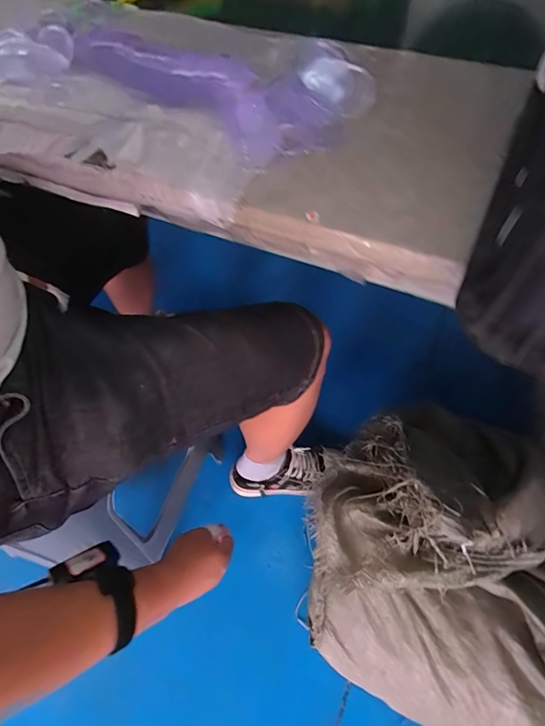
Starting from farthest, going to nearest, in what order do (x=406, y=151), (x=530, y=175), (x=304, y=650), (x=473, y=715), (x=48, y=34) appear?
(x=304, y=650) > (x=473, y=715) > (x=48, y=34) > (x=406, y=151) > (x=530, y=175)

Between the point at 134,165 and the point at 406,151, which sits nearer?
the point at 134,165

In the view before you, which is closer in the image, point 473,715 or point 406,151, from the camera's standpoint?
point 406,151

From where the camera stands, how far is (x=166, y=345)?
1.326ft

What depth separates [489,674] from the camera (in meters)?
0.562

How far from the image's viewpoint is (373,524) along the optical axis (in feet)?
2.037

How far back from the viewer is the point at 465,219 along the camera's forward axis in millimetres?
303

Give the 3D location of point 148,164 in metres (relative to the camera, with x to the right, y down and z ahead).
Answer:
(-0.105, -0.167, 0.333)

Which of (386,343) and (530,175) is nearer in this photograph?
(530,175)

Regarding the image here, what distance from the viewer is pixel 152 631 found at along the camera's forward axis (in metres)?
0.803

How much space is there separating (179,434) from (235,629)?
0.621 meters

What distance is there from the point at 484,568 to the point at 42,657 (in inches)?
21.92

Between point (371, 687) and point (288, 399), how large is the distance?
20.98 inches

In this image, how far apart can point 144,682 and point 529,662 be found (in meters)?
0.676

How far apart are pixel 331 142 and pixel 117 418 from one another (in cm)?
30.9

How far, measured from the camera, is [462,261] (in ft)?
0.919

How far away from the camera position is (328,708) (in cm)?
70.8

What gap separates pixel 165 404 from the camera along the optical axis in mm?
378

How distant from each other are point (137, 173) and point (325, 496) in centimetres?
53.3

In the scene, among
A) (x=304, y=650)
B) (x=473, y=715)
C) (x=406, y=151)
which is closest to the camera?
(x=406, y=151)

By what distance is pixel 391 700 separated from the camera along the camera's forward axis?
25.07 inches

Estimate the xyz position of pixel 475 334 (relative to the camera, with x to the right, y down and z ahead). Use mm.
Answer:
(117, -16, 234)

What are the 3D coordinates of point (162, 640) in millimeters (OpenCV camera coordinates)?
(-228, 572, 796)
